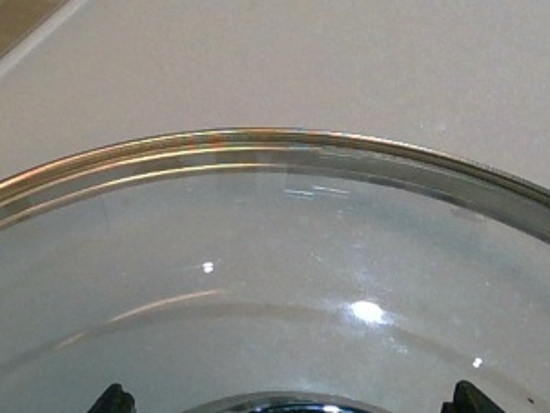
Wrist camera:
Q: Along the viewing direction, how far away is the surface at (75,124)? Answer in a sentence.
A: The range from the camera to the surface at (75,124) is 25.5 cm.
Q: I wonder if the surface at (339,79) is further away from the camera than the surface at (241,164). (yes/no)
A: yes
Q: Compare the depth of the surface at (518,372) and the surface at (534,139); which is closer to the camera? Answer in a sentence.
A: Between the surface at (534,139) and the surface at (518,372), the nearer to the camera turns out to be the surface at (518,372).
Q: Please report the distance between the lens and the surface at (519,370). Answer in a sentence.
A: The distance from the camera to the surface at (519,370) comes out to 17.9 cm.
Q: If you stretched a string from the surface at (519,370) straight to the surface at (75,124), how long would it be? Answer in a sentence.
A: The surface at (75,124) lies at a distance from the surface at (519,370) of about 16.6 cm.
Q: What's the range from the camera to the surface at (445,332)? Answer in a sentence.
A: From the lens, the surface at (445,332) is about 18.5 cm away.
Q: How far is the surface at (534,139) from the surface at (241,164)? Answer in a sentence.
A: Taking depth into account, the surface at (534,139) and the surface at (241,164) are 11.7 cm apart.
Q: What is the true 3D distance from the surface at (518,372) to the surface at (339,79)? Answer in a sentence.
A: From the surface at (518,372) to the surface at (339,79) it is 13.4 cm.
